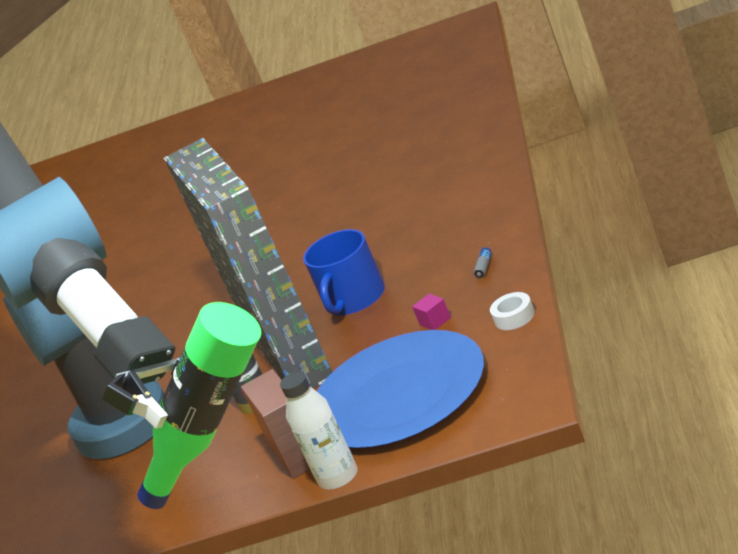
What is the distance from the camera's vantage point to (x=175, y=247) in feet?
9.030

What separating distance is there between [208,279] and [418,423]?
0.594m

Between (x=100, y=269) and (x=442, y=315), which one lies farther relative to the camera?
(x=442, y=315)

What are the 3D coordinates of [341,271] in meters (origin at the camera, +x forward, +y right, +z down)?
(2.379, -0.035, -0.007)

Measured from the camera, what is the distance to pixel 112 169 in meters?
3.071

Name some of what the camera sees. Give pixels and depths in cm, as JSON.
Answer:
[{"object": "bottle", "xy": [317, 433], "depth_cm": 206.6}]

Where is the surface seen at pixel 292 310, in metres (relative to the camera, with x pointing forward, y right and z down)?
(2.243, -0.091, 0.040)

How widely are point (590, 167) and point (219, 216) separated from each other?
1974 mm

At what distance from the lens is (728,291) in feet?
11.326

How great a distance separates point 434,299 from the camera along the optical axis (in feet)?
7.566

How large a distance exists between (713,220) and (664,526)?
0.773 meters

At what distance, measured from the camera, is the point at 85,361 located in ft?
7.496

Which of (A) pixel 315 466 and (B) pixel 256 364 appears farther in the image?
(B) pixel 256 364

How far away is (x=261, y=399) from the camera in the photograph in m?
2.135

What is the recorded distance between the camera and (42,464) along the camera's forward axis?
2.376 meters

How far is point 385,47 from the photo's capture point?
3084 millimetres

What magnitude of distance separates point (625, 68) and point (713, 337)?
502mm

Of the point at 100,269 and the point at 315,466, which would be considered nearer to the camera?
the point at 100,269
